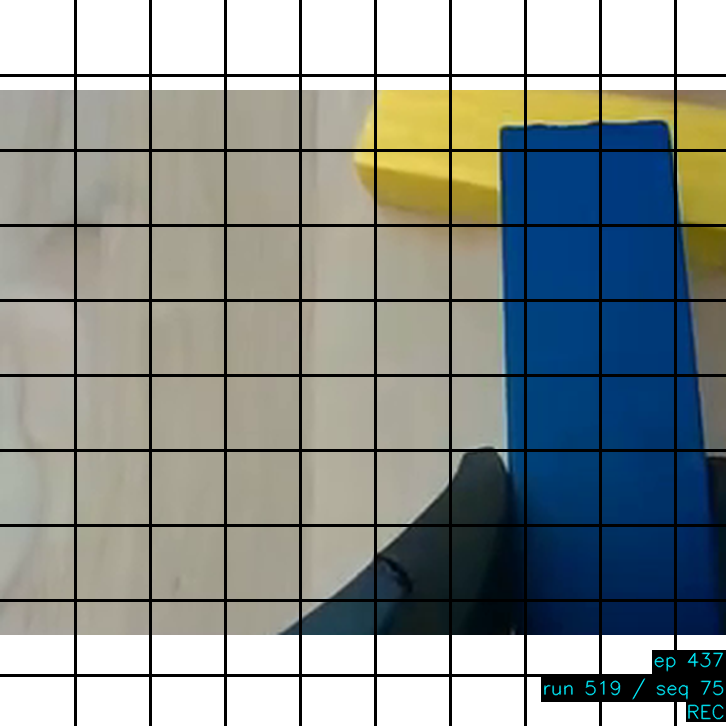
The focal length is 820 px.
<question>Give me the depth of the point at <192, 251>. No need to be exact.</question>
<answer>18 centimeters</answer>
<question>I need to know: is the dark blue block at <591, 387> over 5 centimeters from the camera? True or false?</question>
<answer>True</answer>
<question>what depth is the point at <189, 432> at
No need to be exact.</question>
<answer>16 centimeters</answer>
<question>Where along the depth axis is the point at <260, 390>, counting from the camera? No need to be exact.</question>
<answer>16 centimeters</answer>
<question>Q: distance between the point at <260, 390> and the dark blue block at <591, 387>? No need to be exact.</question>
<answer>8 centimeters</answer>
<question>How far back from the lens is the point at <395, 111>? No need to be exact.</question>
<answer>16 centimeters</answer>
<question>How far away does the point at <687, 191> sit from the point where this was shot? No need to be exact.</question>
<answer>13 centimeters</answer>
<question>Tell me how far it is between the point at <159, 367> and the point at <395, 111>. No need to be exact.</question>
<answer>7 centimeters</answer>
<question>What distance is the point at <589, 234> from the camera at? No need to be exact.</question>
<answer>10 centimeters</answer>
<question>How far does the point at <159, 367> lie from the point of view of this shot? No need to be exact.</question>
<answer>17 centimeters</answer>
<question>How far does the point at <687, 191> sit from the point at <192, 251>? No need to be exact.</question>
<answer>10 centimeters</answer>
